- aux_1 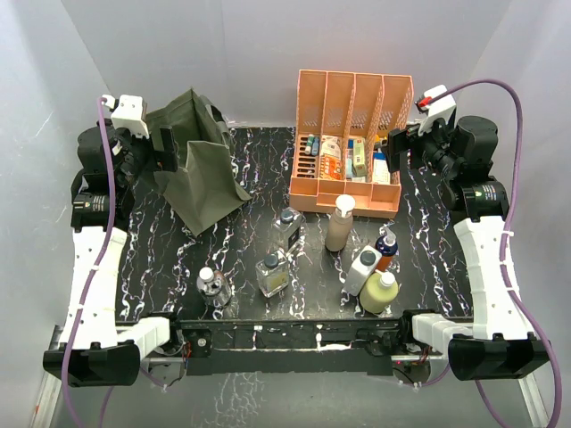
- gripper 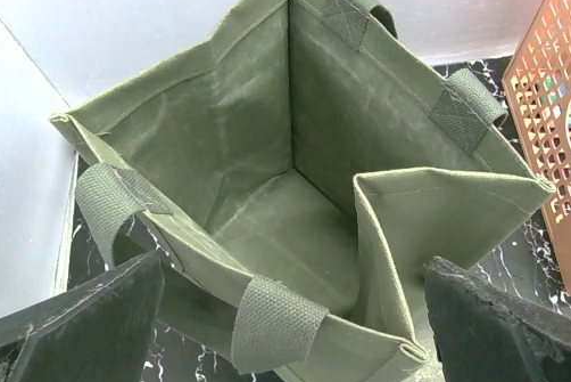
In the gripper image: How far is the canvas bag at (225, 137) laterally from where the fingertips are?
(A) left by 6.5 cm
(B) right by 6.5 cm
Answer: (A) left by 6.5 cm
